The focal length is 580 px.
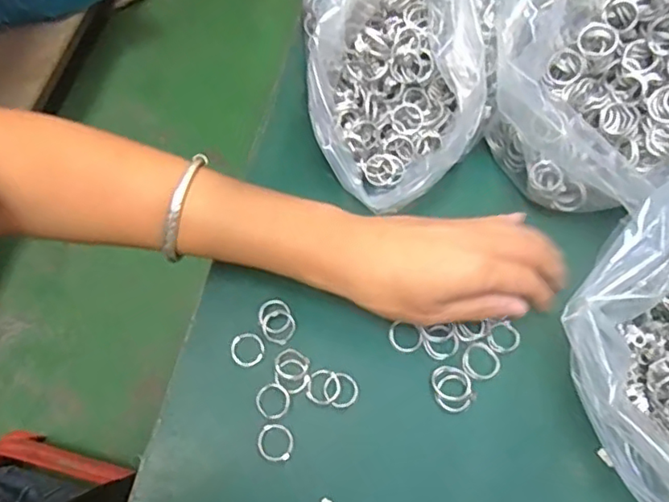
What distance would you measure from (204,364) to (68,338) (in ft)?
3.02

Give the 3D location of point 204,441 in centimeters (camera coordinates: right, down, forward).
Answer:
(-7.8, 11.4, 34.4)

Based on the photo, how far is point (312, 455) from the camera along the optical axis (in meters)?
0.34

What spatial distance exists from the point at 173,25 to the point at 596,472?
1.23 meters

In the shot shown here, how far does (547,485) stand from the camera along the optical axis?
1.151 feet

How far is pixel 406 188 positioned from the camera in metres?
0.37

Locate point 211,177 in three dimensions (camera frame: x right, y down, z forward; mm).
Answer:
(-69, -41, 325)

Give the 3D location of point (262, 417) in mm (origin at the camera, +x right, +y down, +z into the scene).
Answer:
(-44, 100, 349)

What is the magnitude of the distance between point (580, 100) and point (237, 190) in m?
0.22

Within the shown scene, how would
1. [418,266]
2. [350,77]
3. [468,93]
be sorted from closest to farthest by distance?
[418,266], [468,93], [350,77]

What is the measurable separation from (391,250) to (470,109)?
0.10 meters

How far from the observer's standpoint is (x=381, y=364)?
369 mm

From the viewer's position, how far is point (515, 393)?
14.52 inches

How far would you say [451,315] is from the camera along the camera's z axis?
333 mm

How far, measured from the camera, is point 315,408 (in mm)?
354

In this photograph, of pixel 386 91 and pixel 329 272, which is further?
pixel 386 91

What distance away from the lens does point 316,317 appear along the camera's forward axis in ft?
1.23

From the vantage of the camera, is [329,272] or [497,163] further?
[497,163]

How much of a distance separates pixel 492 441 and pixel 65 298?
100.5 centimetres

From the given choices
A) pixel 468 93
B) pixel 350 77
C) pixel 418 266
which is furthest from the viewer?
pixel 350 77

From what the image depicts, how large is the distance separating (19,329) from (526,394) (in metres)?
1.06

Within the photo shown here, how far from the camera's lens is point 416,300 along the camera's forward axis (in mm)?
323
